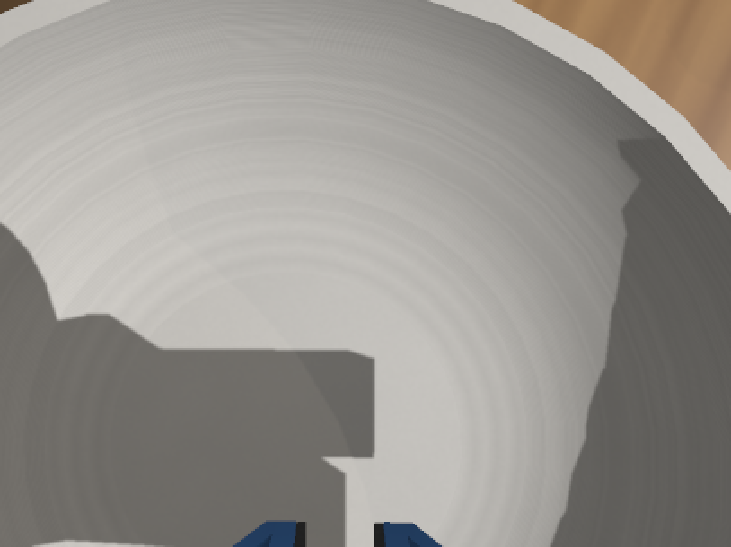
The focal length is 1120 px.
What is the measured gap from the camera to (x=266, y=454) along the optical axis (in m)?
0.166

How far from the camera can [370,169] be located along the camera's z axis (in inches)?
6.15

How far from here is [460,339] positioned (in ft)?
0.541

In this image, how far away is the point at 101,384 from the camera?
0.538 ft

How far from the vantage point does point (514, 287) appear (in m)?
0.160

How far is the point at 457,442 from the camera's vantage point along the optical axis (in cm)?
16.7

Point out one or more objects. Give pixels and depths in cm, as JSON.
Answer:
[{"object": "bowl", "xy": [268, 330], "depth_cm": 16.4}]

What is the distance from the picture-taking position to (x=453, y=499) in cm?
16.8
